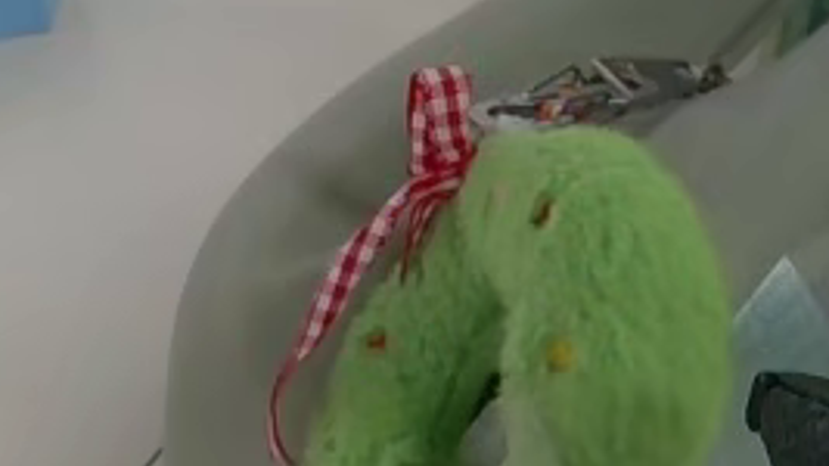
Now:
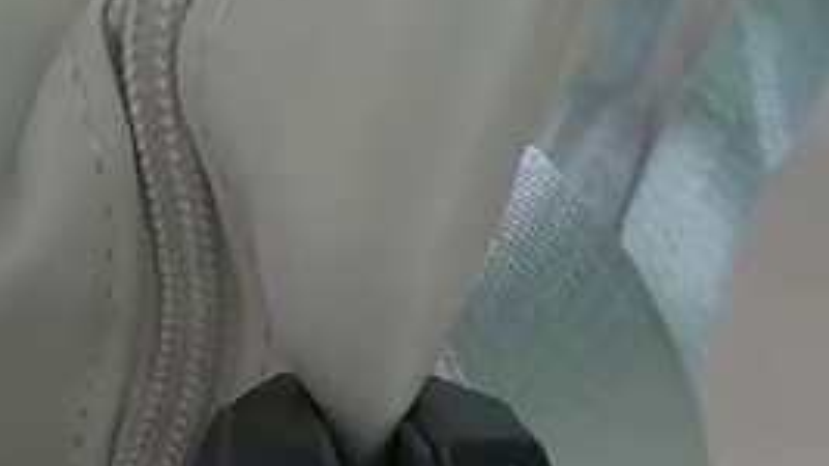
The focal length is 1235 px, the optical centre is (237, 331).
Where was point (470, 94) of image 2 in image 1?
moved
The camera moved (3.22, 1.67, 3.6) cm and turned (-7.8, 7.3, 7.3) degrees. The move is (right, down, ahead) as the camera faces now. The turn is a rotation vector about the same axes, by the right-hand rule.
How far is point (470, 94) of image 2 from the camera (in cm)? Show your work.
In image 1: it moved, so can't triangulate
Estimated depth: about 8.9 cm
